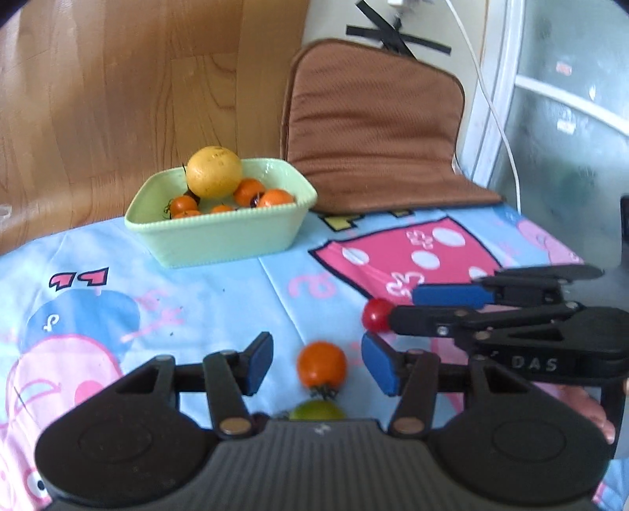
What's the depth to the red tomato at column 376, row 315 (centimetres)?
19.3 centimetres
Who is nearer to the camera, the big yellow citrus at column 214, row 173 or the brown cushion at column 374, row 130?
The big yellow citrus
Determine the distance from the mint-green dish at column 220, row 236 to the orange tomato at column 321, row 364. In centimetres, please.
13.6 centimetres
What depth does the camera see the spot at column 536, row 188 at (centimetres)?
47.6 centimetres
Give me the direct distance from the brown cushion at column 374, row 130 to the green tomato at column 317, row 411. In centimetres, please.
45.0 centimetres
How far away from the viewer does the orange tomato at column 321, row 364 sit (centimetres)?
15.3 centimetres
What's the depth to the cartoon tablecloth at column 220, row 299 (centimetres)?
21.7 centimetres
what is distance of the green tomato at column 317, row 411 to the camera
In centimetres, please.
12.9 centimetres
